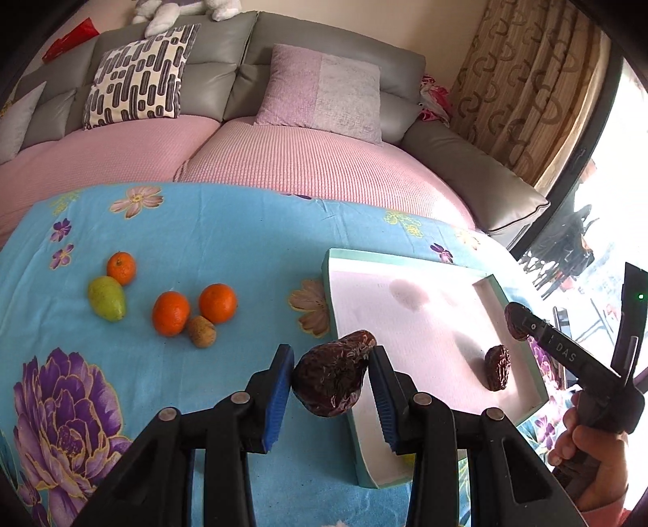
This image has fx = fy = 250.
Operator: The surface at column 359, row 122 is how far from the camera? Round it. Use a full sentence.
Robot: Relative to the camera, the surface at column 359, row 122 sits at a depth of 65 centimetres.
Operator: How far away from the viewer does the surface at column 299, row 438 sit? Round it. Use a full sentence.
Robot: The camera sees the surface at column 299, row 438 at a depth of 17 centimetres.
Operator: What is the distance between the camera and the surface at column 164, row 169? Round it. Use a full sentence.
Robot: The distance from the camera to the surface at column 164, row 169 is 38 centimetres.
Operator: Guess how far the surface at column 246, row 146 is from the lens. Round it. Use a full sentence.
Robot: The range from the camera to the surface at column 246, row 146 is 46 centimetres.
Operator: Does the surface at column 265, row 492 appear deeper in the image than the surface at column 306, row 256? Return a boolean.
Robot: false
